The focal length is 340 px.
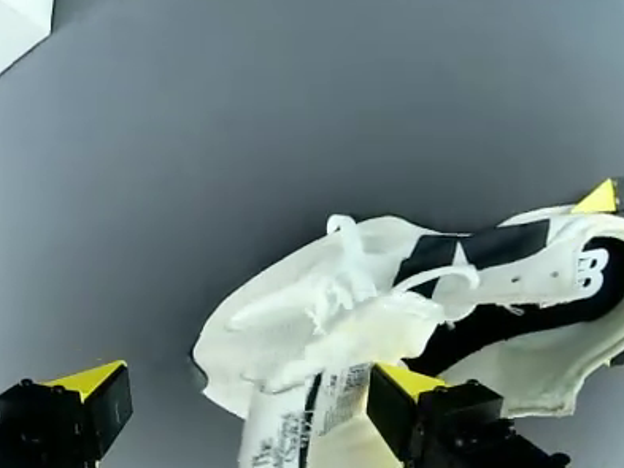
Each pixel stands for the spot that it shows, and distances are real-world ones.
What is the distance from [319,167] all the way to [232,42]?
0.114 meters

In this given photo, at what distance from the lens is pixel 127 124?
0.705 feet

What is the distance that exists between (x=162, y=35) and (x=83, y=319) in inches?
9.53

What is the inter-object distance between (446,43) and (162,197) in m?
0.235

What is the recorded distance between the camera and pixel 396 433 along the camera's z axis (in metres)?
0.091

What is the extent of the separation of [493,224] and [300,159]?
13.6 cm

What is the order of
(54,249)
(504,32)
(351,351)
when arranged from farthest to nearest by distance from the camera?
(54,249), (504,32), (351,351)

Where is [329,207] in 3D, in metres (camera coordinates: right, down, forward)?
(0.011, -0.017, 0.209)

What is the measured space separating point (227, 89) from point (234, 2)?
80 mm

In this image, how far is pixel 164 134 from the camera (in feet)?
0.701

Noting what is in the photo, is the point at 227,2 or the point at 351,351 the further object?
the point at 227,2

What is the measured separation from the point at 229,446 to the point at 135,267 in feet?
0.514

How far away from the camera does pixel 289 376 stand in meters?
0.122

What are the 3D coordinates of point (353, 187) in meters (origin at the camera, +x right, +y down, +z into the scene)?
(0.026, -0.029, 0.208)

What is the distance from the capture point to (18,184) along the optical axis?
222mm

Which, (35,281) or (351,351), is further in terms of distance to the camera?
(35,281)

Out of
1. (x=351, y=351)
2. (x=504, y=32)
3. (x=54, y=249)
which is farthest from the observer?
(x=54, y=249)

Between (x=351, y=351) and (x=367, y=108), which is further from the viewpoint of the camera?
(x=367, y=108)

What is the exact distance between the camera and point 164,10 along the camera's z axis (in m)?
0.212

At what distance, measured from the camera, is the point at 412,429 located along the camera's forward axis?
0.265 ft

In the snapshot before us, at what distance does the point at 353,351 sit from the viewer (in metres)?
0.126

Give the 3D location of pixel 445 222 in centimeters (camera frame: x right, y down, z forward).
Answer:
(8.7, -0.7, 20.6)

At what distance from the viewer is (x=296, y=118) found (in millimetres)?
209
